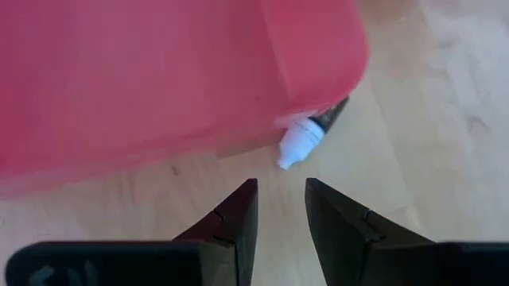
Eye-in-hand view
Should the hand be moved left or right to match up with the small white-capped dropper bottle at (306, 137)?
right

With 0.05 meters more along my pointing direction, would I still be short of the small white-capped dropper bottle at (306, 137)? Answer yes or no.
no

